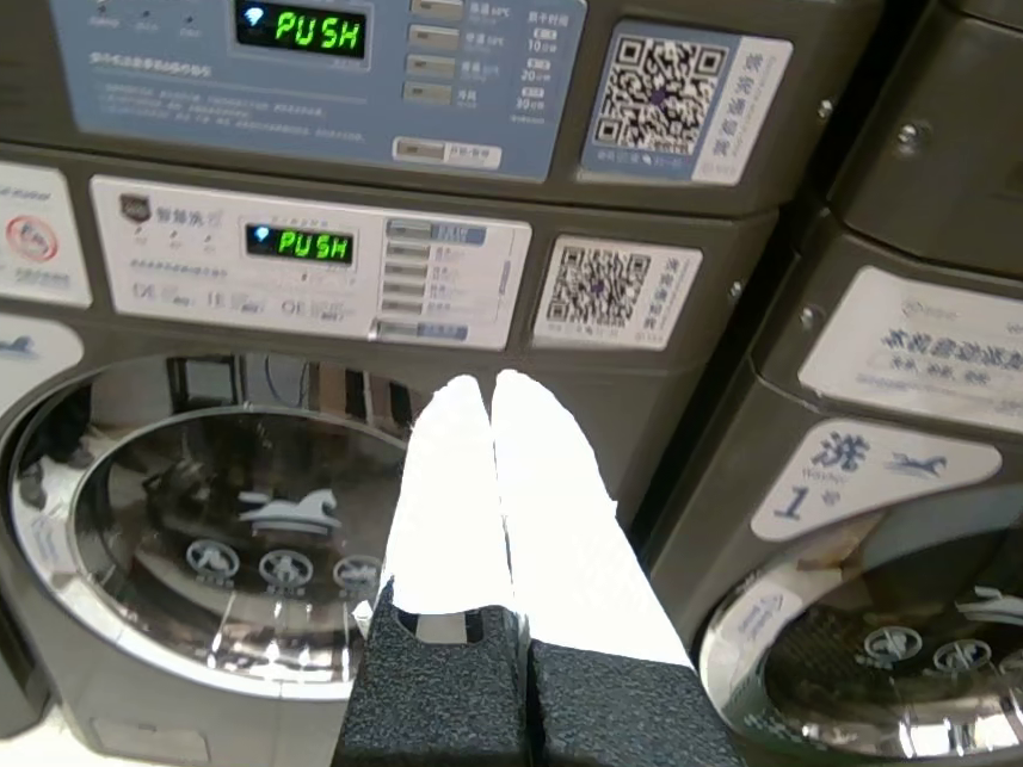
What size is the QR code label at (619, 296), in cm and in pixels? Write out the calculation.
Physical size ≈ 10.0 cm
Opposite edges: (545, 289), (682, 303)
Size in the image = √((682 - 545)² + (303 - 289)²) = 138 px
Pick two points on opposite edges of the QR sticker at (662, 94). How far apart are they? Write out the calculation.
Physical size ≈ 6.2 cm
Opposite edges: (608, 81), (710, 107)
Size in the image = √((710 - 608)² + (107 - 81)²) = 105 px
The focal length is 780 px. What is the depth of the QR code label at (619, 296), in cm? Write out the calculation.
Distance from the camera = focal length · physical size / size in the image = 780 · 10.0 / 138 = 56.5 cm
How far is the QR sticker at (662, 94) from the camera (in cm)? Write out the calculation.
Distance from the camera = focal length · physical size / size in the image = 780 · 6.2 / 105 = 46.1 cm
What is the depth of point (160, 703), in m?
1.009
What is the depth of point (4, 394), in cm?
62.3
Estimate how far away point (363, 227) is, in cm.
49.8
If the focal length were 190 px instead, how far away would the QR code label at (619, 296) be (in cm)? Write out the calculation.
Distance from the camera = focal length · physical size / size in the image = 190 · 10.0 / 138 = 13.8 cm
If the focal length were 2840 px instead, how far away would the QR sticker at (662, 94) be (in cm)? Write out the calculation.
Distance from the camera = focal length · physical size / size in the image = 2840 · 6.2 / 105 = 167.7 cm
